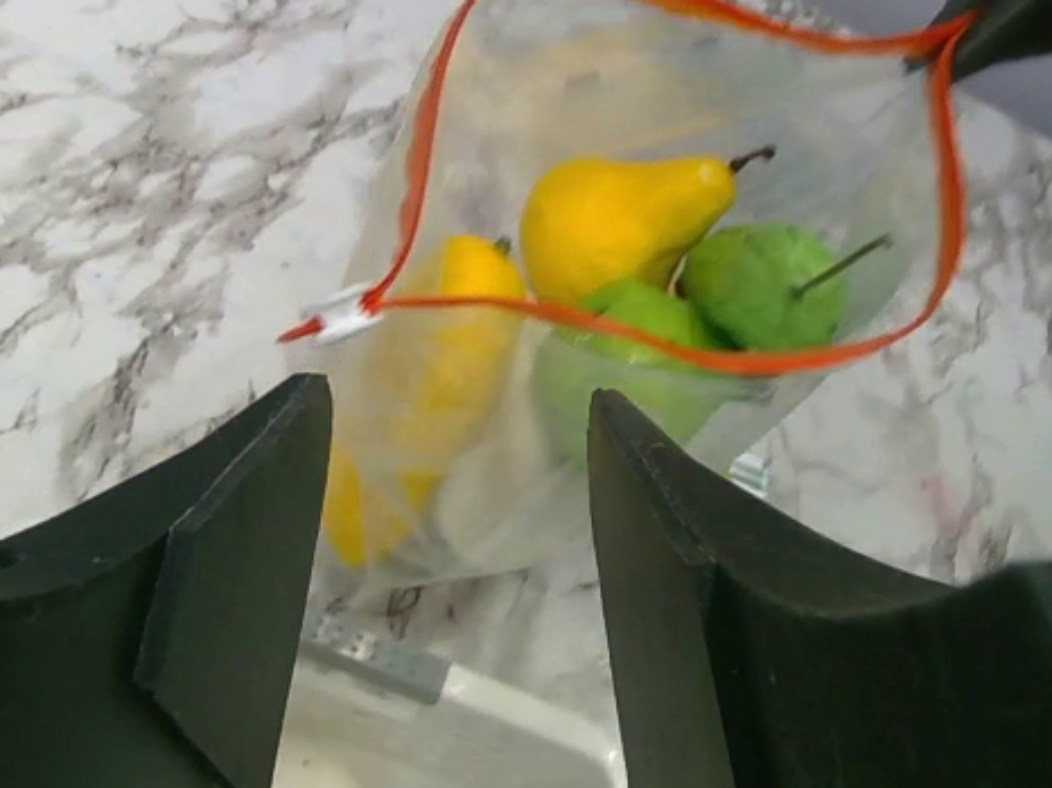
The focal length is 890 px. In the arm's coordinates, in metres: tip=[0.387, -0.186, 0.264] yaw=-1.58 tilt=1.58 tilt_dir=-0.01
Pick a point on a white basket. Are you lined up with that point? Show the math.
White basket: pixel (400, 741)
Spot straight below the gripper: (329, 757)
Gap right in the image ≈ 0.026 m
Gap up in the image ≈ 0.004 m
Image right, in the arm's axes = (cos(yaw), sin(yaw)) = (cos(-1.58), sin(-1.58)) = (-0.009, -1.000)
Image up, in the arm's axes = (-sin(yaw), cos(yaw)) = (1.000, -0.009)
Move = gap right × image right + gap up × image up = 0.026 × (-0.009, -1.000) + 0.004 × (1.000, -0.009) = (0.004, -0.026) m
Target = tip + move = (0.387, -0.186) + (0.004, -0.026) = (0.391, -0.212) m
Length of the move = √(0.004² + (-0.026)²) = 0.026 m
Lined up (within 0.02 m)? 0.026 ≥ 0.02, so no
